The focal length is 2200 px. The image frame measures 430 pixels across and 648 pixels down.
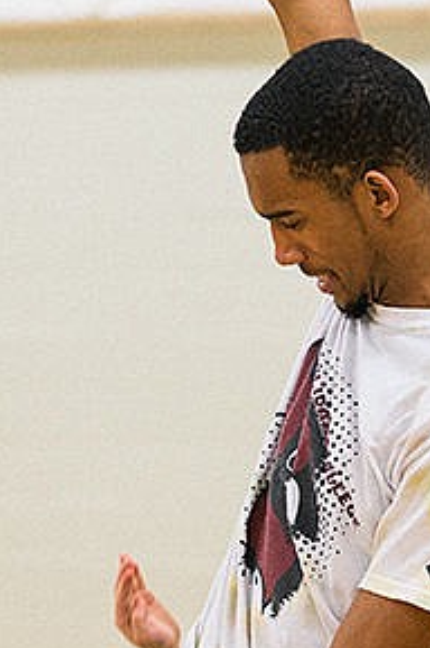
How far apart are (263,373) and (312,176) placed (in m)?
4.48

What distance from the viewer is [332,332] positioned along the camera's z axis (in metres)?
2.49

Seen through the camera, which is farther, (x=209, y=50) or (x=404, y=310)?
(x=209, y=50)

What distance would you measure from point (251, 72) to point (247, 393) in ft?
3.27

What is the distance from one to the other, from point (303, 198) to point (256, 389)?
14.7 feet

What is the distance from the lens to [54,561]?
22.8 feet

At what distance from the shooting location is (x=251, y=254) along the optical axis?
680cm

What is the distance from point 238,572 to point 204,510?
431 centimetres

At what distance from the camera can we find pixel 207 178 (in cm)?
688

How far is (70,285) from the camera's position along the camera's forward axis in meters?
6.98

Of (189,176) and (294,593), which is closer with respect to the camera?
(294,593)

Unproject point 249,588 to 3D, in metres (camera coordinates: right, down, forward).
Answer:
(0.04, 0.30, 2.47)

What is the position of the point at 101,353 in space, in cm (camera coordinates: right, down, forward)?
(-36, 9, 694)

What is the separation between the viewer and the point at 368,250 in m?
2.34

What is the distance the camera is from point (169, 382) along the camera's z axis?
22.5 ft

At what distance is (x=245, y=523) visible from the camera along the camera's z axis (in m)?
2.52

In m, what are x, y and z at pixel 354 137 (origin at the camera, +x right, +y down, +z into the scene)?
(0.15, -0.19, 2.29)

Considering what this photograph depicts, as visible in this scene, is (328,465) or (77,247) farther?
(77,247)

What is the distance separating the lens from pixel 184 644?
2612 millimetres

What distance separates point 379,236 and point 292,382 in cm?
30

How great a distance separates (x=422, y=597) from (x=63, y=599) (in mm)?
4757
